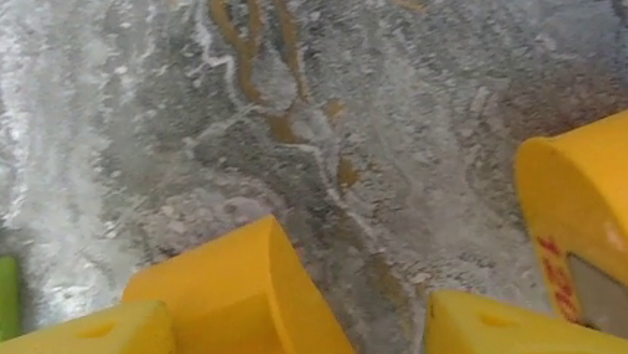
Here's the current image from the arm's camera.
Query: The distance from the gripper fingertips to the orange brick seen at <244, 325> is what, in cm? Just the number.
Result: 1.0
